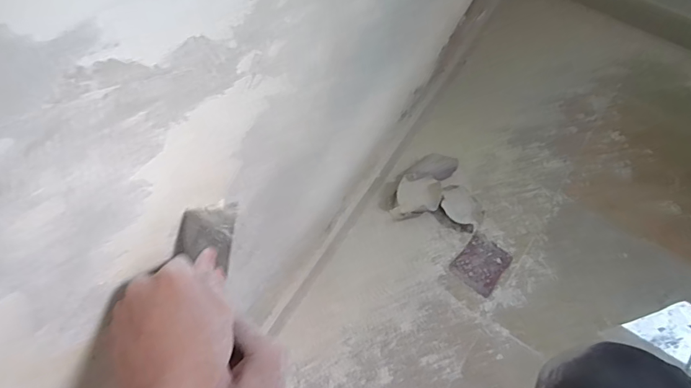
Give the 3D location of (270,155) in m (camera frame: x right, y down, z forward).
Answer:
(-0.075, -0.038, 0.439)

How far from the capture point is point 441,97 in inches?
36.28

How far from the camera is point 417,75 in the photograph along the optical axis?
772mm

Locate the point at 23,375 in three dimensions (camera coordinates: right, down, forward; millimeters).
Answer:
(-212, 119, 287)

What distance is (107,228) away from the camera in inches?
11.20

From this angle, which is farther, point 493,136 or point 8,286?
point 493,136

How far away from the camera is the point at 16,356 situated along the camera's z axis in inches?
10.75

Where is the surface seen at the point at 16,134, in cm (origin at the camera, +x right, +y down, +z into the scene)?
(-15.3, -2.8, 20.3)

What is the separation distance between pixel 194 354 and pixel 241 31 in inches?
8.92

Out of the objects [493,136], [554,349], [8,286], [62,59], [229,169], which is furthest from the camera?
[493,136]

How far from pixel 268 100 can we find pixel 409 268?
0.51 meters

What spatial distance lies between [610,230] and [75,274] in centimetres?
86.3

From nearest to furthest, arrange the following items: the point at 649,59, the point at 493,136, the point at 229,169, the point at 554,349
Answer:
the point at 229,169 < the point at 554,349 < the point at 493,136 < the point at 649,59

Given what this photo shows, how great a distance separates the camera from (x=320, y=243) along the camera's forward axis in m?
0.72

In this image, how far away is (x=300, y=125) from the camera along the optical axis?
46.2cm

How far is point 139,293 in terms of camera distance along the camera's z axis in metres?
0.31

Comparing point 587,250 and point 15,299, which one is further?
point 587,250

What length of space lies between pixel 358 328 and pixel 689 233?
651mm

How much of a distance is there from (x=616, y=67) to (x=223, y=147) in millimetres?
1005

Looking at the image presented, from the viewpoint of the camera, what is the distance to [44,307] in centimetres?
27.1

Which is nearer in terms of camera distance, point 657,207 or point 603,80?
point 657,207

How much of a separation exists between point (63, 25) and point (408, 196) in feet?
2.24

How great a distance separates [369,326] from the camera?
755mm
